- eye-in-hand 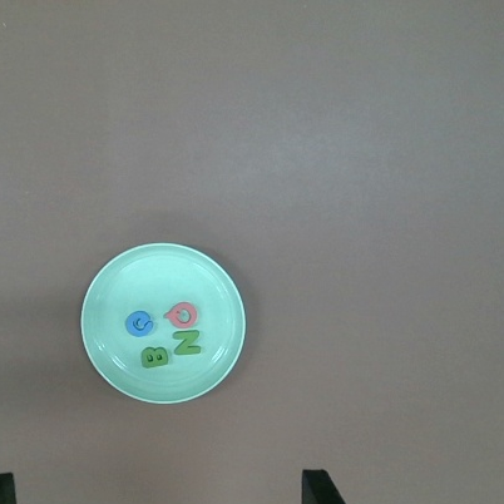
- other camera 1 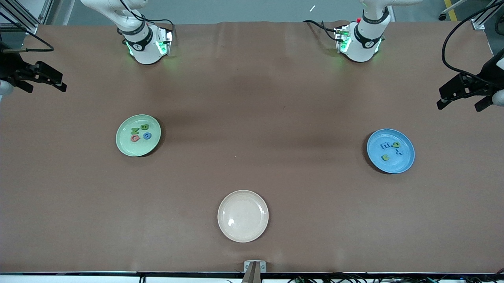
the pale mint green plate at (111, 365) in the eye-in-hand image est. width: 20.0cm
